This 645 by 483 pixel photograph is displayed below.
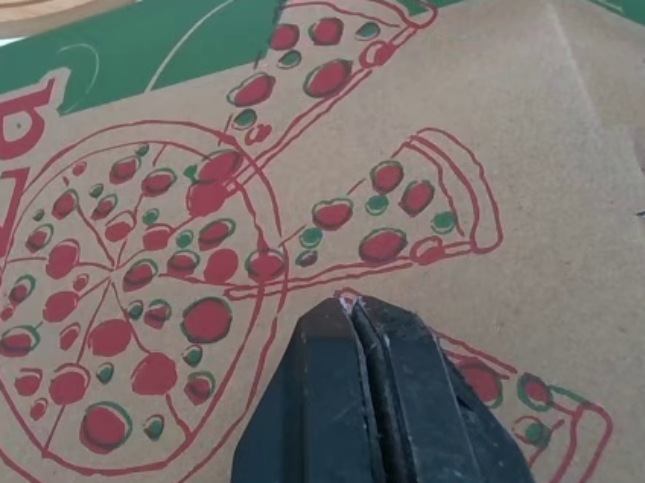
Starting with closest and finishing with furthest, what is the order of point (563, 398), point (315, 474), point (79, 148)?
point (315, 474) < point (563, 398) < point (79, 148)

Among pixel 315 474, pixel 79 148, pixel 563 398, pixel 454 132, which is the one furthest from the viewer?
pixel 79 148

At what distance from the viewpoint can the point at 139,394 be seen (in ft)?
0.367

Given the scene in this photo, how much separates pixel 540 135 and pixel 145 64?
0.361ft

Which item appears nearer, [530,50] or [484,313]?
[484,313]

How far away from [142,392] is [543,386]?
7.1 centimetres

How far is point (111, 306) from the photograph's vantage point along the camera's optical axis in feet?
0.412

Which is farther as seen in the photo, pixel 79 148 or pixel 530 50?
pixel 79 148

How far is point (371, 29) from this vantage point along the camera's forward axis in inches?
5.66

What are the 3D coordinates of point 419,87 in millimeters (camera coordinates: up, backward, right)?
(33, -129, 20)

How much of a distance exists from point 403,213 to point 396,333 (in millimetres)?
34

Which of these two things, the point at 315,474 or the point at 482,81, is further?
the point at 482,81

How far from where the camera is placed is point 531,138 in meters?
0.113

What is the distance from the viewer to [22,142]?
0.553ft

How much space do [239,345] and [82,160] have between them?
0.076m

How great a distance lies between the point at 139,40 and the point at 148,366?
4.16 inches

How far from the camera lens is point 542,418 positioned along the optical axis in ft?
0.286

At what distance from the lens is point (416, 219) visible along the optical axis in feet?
0.368

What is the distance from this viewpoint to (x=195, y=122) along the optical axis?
149mm

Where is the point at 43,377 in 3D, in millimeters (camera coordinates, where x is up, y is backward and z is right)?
(-28, -121, -58)

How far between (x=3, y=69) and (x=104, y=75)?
0.047 metres

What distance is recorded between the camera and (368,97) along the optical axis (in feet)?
0.432

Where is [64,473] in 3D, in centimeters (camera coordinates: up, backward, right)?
(-4.3, -10.7, -4.8)
